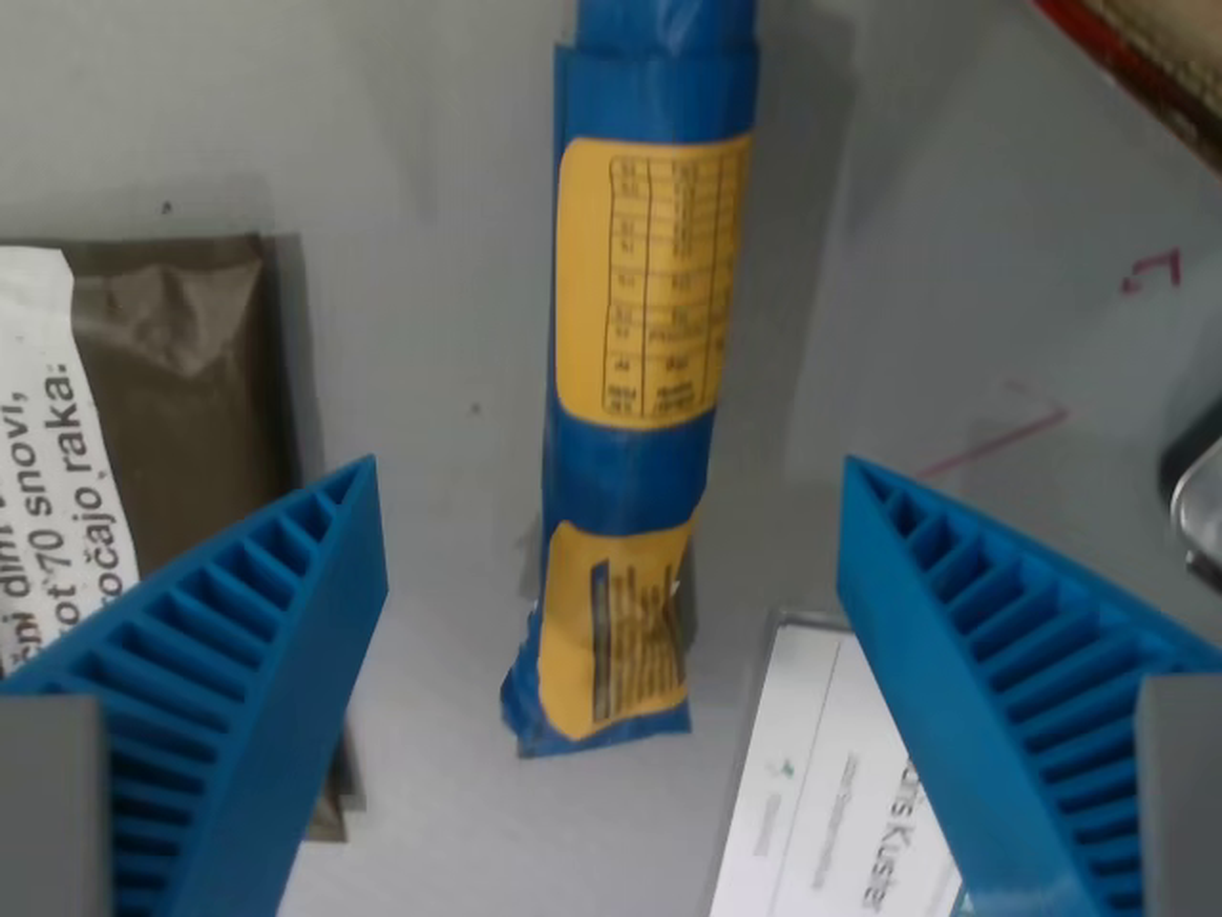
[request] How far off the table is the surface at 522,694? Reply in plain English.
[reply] Relative to the table, the height of the surface at 522,694 is 1.0 in.
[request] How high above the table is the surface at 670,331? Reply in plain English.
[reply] The surface at 670,331 is 1.3 in above the table.
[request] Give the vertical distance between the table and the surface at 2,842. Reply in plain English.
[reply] The surface at 2,842 is 6.3 in above the table.
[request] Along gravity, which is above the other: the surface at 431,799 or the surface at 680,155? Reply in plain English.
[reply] Of the surface at 431,799 and the surface at 680,155, the surface at 680,155 is higher.
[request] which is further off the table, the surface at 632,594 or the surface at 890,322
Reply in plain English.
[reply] Of the surface at 632,594 and the surface at 890,322, the surface at 632,594 is higher.
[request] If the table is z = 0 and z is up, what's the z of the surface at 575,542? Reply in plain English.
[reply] Relative to the table, the height of the surface at 575,542 is 1.2 in.
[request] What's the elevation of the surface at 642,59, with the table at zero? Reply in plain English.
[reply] The surface at 642,59 is 1.3 in above the table.
